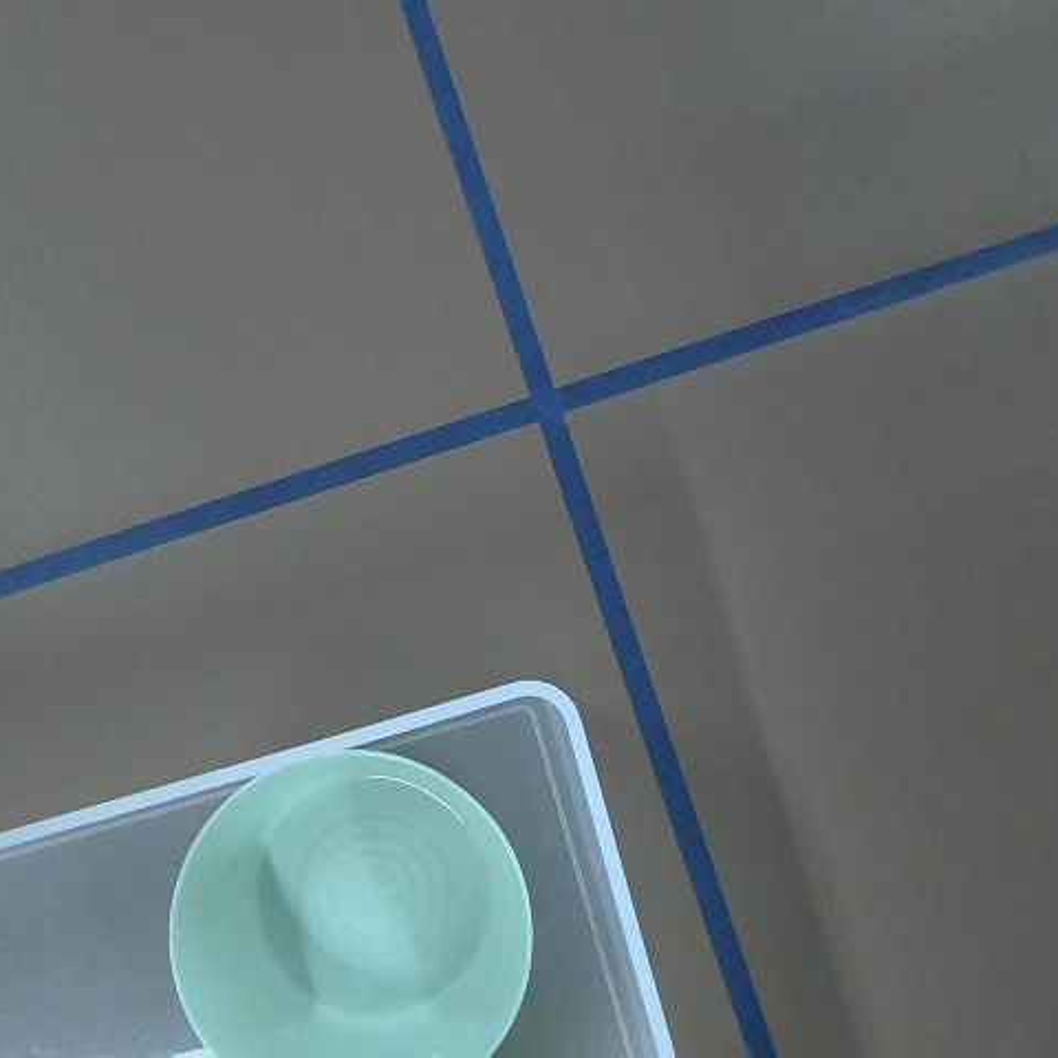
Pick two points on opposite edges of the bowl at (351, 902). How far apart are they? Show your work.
Real size ≈ 12.6 cm
Edges: (173, 903), (530, 903)
Size in pixels = 530 - 173 = 357 px
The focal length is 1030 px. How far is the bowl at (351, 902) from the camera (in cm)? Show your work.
Depth = focal length · real size / size in pixels = 1030 · 12.6 / 357 = 36.4 cm
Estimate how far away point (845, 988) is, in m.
0.378
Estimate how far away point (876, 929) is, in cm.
37.9
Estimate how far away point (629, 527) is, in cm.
39.0
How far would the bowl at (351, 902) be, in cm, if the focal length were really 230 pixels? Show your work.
Depth = focal length · real size / size in pixels = 230 · 12.6 / 357 = 8.1 cm
